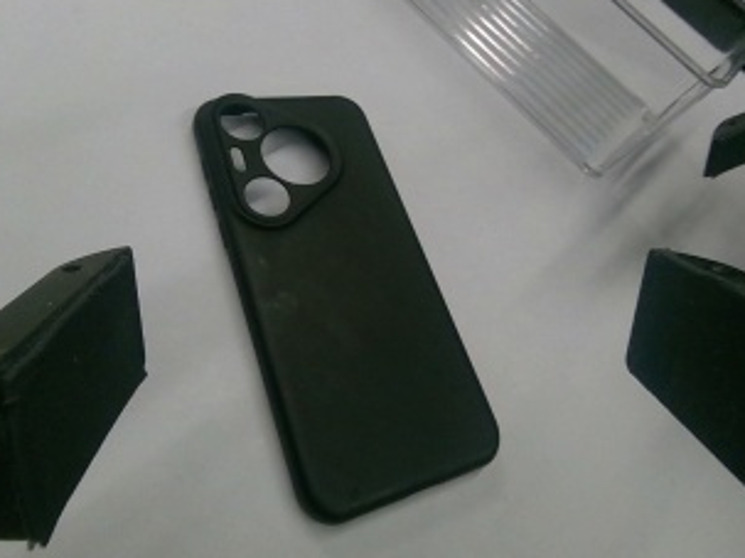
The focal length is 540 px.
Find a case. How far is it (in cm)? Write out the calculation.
Pixel: (350, 301)
Endpoints: (251, 97), (409, 492)
Apparent size = sqrt((409 - 251)^2 + (492 - 97)^2) = 425 px
True size ≈ 16.1 cm
Distance = focal length * true size / apparent size = 540 * 16.1 / 425 = 20.5 cm
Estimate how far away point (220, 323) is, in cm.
18.6
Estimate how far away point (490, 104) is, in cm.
28.9
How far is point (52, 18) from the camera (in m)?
0.223
